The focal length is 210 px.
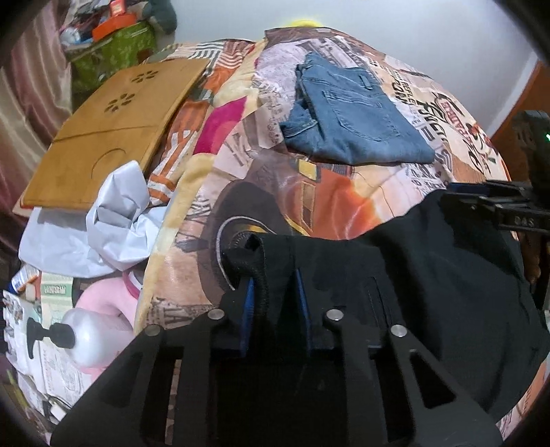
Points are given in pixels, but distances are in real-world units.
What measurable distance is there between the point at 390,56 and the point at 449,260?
2.427 ft

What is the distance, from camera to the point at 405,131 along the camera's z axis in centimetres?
28.2

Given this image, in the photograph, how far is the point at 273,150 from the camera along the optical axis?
228mm

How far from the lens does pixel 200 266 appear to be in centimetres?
12.2

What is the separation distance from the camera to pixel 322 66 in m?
0.336

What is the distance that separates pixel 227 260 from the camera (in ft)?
0.412

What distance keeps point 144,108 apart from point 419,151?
1.598 ft

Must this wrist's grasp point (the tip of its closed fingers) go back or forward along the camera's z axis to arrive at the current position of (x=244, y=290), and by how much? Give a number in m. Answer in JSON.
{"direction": "back", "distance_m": 0.036}

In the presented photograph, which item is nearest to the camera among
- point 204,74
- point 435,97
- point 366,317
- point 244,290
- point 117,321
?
point 244,290

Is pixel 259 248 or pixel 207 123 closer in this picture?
pixel 259 248

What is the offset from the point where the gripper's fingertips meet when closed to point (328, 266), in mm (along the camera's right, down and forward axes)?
(34, -6, 2)

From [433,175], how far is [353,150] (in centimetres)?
13.3

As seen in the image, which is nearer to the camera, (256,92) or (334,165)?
(256,92)

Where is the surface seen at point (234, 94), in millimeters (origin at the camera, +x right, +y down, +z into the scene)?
(-63, -191, 273)

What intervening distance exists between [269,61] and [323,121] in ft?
0.891

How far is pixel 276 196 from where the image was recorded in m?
0.199

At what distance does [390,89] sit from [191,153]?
0.501 meters

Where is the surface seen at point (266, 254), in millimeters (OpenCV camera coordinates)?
(-5, 18, 118)

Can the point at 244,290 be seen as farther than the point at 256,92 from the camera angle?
No

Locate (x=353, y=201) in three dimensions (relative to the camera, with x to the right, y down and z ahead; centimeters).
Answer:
(8.4, -2.3, 22.1)

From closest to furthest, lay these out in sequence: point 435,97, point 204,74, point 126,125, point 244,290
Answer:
point 244,290
point 126,125
point 435,97
point 204,74

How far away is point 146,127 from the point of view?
282mm

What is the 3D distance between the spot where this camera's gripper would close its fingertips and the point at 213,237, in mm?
48

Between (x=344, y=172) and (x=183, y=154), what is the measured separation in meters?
0.253

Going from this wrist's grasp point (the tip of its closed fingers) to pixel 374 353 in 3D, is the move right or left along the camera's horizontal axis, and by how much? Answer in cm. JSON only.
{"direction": "right", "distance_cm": 3.6}

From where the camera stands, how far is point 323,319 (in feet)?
0.242

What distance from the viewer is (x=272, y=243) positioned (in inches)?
4.80
